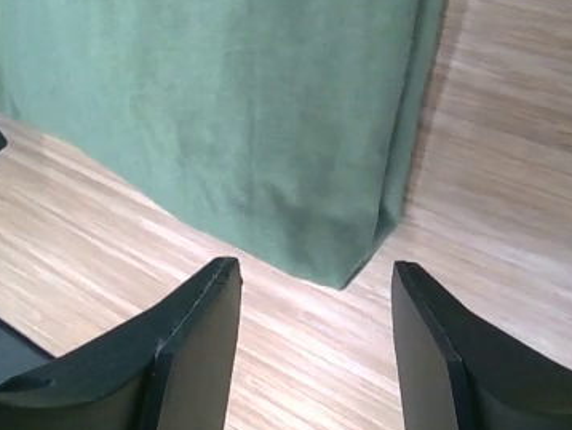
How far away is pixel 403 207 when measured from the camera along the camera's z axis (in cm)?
17.6

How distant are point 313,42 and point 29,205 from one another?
0.195m

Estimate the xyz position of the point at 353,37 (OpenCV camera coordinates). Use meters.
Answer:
(0.017, -0.043, 0.151)

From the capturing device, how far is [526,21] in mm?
136

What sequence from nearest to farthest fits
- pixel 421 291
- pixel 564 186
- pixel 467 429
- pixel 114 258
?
pixel 467 429
pixel 421 291
pixel 564 186
pixel 114 258

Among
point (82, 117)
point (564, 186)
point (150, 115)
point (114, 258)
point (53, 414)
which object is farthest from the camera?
point (114, 258)

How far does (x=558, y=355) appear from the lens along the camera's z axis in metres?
0.166

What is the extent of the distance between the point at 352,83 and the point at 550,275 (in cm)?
7.1

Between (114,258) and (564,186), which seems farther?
(114,258)

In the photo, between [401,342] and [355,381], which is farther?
[355,381]

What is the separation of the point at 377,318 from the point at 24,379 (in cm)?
13.6

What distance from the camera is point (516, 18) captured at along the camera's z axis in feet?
0.450

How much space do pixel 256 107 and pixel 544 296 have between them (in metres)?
0.092

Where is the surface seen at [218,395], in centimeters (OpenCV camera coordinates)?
(-1.3, 3.5, 12.3)

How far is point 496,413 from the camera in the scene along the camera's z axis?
0.062 m

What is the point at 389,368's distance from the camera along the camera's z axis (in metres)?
0.206

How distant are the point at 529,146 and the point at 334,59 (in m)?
0.052

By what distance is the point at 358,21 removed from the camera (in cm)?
14.9

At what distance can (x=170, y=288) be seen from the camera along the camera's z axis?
0.849 ft

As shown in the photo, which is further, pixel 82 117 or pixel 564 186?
pixel 82 117

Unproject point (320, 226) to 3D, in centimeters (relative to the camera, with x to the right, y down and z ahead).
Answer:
(1.0, 0.3, 18.0)

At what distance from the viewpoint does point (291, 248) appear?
7.33 inches
